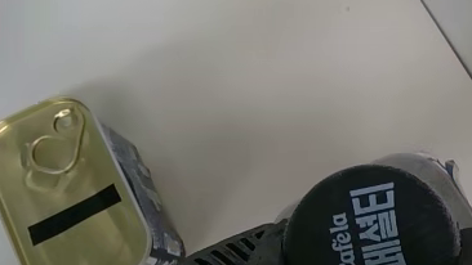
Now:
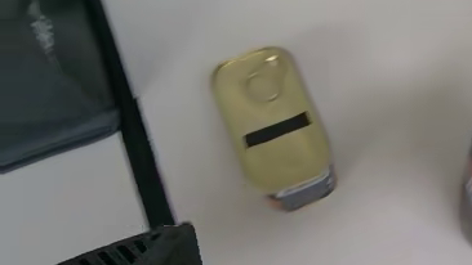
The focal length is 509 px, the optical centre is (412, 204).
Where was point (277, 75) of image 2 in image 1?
[73, 136]
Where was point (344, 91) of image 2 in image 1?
[190, 133]
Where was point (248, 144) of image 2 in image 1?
[34, 240]
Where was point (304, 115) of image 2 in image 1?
[113, 188]
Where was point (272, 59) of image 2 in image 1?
[64, 115]
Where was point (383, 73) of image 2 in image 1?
[239, 103]
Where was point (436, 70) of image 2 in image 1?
[306, 90]
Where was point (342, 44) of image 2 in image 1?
[184, 68]
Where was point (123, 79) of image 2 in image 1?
out of view
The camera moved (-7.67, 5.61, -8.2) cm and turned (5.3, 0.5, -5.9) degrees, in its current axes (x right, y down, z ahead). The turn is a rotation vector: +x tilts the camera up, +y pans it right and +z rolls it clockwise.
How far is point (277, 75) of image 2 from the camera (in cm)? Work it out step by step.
Same point in image 1: (73, 136)
Lens distortion: too large to triangulate
Estimated depth: about 32.6 cm
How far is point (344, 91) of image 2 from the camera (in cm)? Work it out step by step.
Same point in image 1: (190, 133)
Lens distortion: small
Without the rotation = (190, 133) rotated by (-5.3, -0.5, 5.9) degrees = (193, 158)
Shift in x = 193 - 344 = -151 px
Pixels from centre = 193 - 412 = -219 px
Depth = (focal length * move right - pixels from centre * move ahead) / shift = (509 * (-7.67) - (-219) * (-8.2)) / (-151) = (-3904.03 - 1795.8) / (-151) = -5699.83 / (-151) = 37.7 cm
